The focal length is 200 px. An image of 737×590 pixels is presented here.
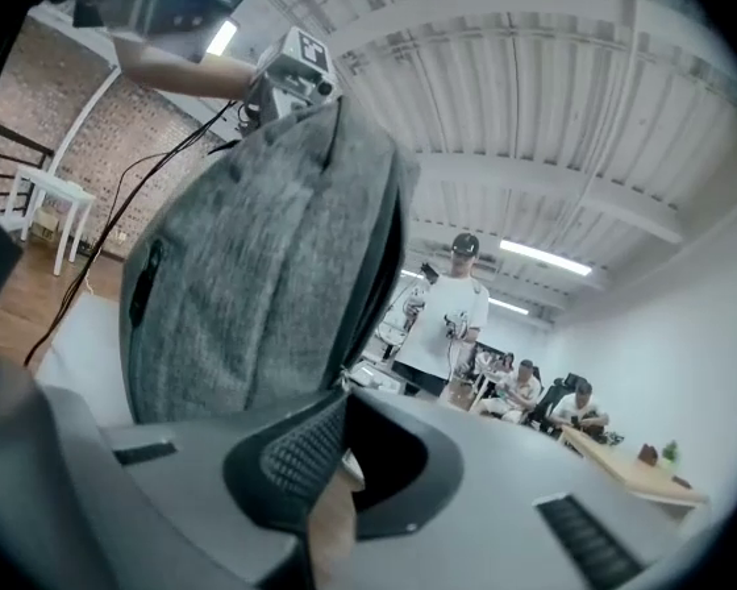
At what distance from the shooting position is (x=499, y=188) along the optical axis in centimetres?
210.8

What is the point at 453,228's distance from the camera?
343.8cm

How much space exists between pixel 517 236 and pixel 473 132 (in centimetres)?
193.0

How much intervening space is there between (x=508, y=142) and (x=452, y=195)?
1.22 meters

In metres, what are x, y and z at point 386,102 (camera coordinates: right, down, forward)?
(0.231, -1.986, 1.559)

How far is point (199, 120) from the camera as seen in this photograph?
5.501 ft

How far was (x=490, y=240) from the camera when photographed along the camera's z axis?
3130 mm

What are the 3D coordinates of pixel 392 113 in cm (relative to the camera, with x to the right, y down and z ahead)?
(30.7, -194.8, 169.3)

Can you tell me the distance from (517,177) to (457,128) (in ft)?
2.55

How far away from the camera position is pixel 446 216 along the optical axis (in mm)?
3231

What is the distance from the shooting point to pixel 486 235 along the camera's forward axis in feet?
10.34

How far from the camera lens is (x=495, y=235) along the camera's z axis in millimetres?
3057

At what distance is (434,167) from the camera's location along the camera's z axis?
2021 millimetres

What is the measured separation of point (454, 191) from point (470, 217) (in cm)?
62.7

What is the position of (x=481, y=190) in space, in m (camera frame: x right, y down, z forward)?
(1.514, -1.353, 2.287)

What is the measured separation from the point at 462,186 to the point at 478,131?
91.3 centimetres

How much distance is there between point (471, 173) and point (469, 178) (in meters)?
0.06

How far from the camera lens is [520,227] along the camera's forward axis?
2.54 meters
